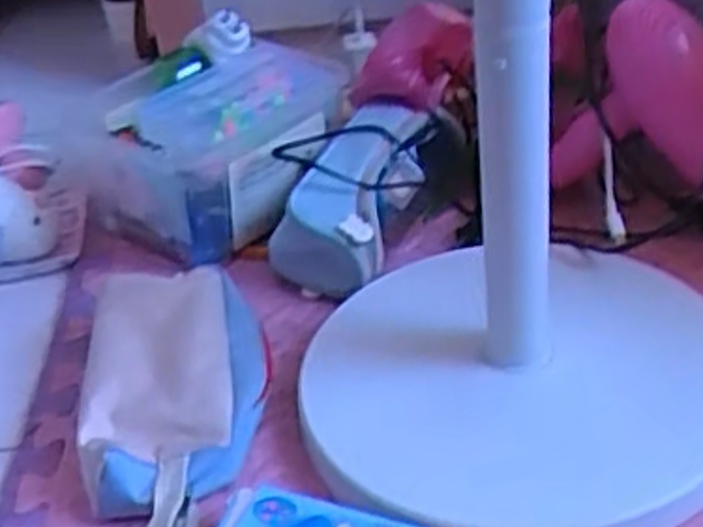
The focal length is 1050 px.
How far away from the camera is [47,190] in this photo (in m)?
1.031

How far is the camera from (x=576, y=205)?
2.834ft

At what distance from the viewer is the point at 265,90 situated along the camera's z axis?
2.851 ft

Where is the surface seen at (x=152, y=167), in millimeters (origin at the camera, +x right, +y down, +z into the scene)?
(-154, -74, 827)

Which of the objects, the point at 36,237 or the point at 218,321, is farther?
the point at 36,237

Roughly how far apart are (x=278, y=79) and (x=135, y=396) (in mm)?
329

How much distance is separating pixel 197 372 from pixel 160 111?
0.978ft

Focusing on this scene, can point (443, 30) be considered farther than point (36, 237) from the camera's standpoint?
No

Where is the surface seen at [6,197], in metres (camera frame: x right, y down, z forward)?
(-0.306, -0.058, 0.946)

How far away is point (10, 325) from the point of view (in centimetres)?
87.0

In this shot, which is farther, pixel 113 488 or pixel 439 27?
pixel 439 27

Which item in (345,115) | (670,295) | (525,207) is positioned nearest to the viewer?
(525,207)

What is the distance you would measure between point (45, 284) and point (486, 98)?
0.487m

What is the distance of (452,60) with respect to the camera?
0.894 metres

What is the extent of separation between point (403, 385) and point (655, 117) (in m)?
0.299

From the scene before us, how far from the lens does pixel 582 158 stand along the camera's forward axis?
0.860 m

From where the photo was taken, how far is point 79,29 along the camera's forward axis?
141.9 centimetres

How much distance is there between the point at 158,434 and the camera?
2.125 feet

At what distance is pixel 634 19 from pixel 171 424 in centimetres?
42.8

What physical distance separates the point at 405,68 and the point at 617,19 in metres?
0.179

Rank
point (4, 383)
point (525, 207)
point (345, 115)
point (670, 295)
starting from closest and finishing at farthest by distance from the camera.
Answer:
point (525, 207) < point (670, 295) < point (4, 383) < point (345, 115)

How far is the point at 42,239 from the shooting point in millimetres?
929

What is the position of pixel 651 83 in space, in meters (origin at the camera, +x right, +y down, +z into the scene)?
(0.225, -0.135, 0.791)
